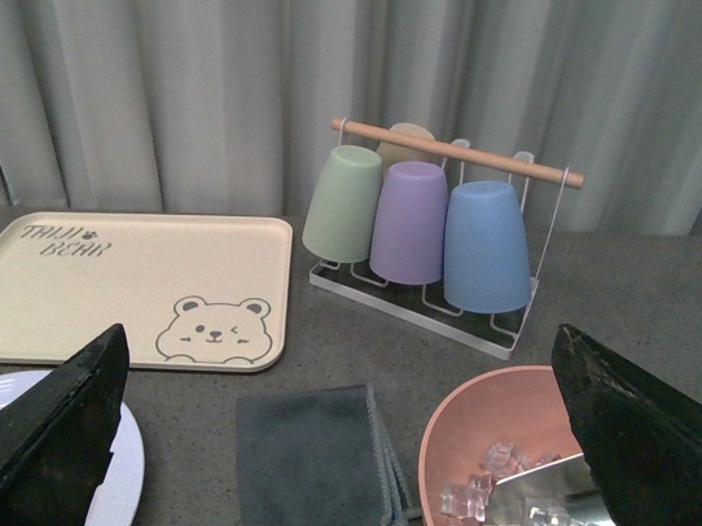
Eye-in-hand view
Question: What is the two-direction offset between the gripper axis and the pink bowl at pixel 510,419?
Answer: Move 15.3 centimetres to the right and 24.0 centimetres down.

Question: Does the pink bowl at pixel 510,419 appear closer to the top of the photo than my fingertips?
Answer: No.

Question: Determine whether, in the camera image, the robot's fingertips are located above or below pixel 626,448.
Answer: In the camera image, the robot's fingertips are above pixel 626,448.

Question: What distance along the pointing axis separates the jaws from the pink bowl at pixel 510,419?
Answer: It's 17.4 centimetres.

